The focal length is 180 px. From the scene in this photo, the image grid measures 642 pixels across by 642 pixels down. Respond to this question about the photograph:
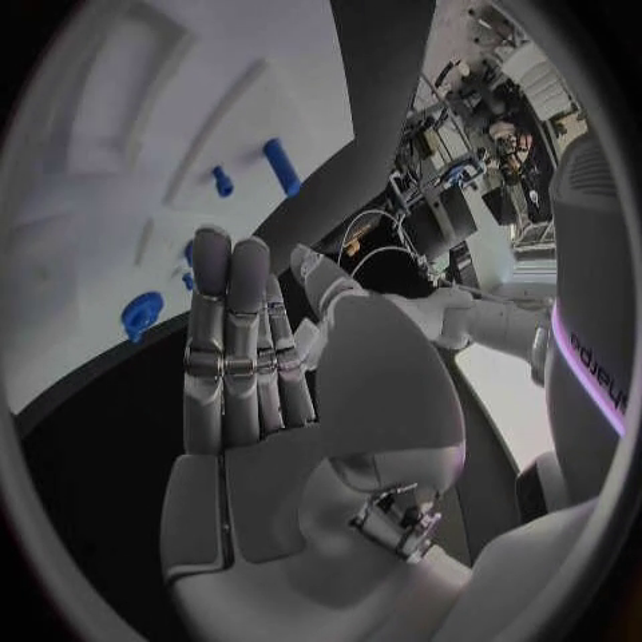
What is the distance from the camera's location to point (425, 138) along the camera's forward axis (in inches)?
31.40

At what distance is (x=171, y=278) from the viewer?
7.44 inches

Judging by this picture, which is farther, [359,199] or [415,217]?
[415,217]

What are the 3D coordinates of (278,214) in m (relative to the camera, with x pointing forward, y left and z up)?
(0.274, 0.061, 0.138)

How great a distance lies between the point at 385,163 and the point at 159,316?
50.7cm

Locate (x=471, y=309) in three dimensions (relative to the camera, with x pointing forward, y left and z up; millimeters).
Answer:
(322, -358, 18)

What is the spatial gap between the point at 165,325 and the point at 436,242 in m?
1.435

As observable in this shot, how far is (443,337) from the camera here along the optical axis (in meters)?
0.350

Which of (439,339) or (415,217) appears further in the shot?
(415,217)

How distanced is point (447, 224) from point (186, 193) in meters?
1.312

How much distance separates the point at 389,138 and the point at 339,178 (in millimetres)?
107

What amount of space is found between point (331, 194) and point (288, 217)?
3.93 inches

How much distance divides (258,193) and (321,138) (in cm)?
8.6

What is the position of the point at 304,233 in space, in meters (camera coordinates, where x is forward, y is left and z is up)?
(0.452, 0.030, 0.181)

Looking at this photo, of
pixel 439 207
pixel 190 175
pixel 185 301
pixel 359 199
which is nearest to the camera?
pixel 190 175

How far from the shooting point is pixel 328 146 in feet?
0.588

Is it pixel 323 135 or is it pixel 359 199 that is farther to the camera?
pixel 359 199

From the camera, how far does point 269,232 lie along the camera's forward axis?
31.0 cm

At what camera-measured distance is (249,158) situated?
12.4 centimetres

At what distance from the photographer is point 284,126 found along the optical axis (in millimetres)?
115

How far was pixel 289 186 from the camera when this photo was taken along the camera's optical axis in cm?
12.6

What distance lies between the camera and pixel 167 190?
93 millimetres

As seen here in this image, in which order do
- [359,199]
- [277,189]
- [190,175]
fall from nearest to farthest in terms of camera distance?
[190,175]
[277,189]
[359,199]
